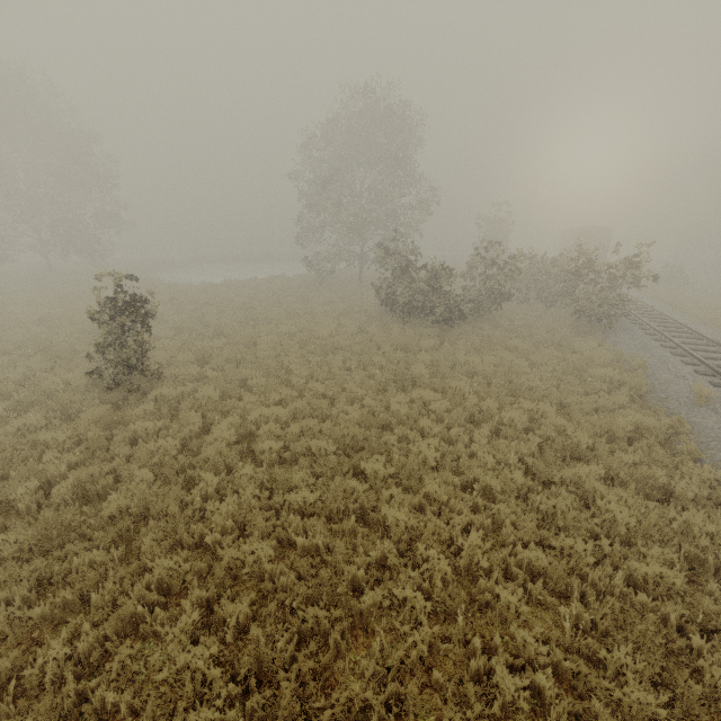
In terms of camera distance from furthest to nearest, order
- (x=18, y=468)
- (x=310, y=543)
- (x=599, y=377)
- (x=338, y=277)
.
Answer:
1. (x=338, y=277)
2. (x=599, y=377)
3. (x=18, y=468)
4. (x=310, y=543)

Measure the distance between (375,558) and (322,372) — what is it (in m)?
7.52

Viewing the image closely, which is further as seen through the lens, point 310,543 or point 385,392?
point 385,392

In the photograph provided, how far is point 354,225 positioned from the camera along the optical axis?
2766cm

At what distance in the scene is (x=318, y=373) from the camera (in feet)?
40.2

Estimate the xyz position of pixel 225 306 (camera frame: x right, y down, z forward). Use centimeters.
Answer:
(-833, -331, 2231)

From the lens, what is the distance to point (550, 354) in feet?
45.2

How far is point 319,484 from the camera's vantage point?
22.9ft

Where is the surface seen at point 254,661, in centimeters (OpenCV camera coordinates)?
(-120, 340, 407)

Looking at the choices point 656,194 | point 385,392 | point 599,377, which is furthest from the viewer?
point 656,194

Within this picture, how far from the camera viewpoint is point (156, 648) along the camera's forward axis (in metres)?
4.41

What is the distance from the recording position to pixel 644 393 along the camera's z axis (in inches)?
430

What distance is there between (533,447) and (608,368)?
5.94 m

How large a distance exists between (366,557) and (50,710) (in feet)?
12.6

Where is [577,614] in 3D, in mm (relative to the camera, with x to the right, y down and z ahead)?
(2834, 3320, 4711)

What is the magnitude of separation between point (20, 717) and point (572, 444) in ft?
30.6

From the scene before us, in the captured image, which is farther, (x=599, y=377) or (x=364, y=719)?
(x=599, y=377)

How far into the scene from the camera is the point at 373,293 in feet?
89.1

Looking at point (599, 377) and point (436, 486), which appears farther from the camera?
point (599, 377)

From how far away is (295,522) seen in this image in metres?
5.85

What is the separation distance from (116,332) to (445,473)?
925cm
